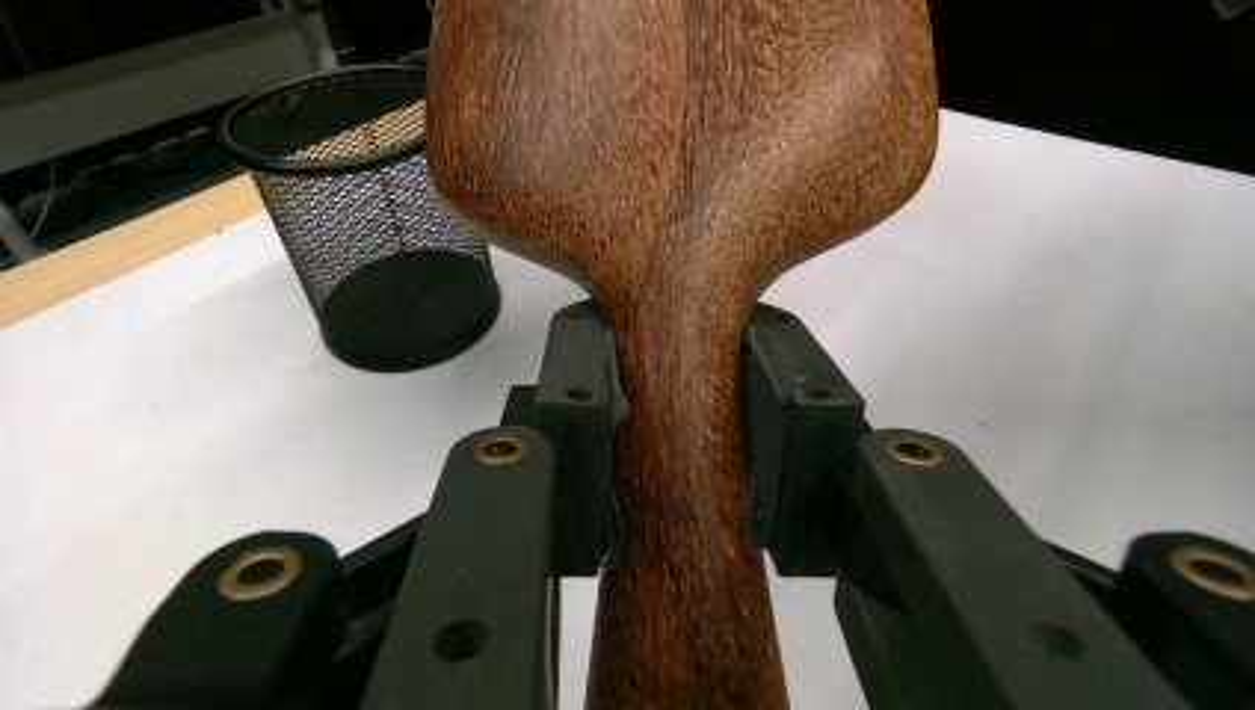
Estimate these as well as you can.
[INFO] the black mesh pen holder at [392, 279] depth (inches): 9.7
